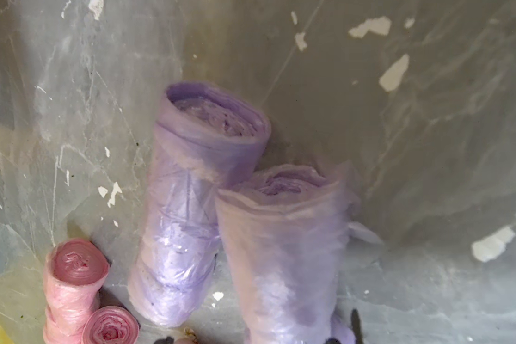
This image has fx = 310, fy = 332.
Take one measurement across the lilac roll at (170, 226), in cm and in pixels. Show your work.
Actual size ≈ 10.2 cm
Edge pixels: (137, 310), (225, 92)
Size in pixels = √((225 − 137)² + (310 − 92)²) = 235 px
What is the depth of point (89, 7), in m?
0.145
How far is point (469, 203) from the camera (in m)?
0.090
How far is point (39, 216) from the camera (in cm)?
26.8
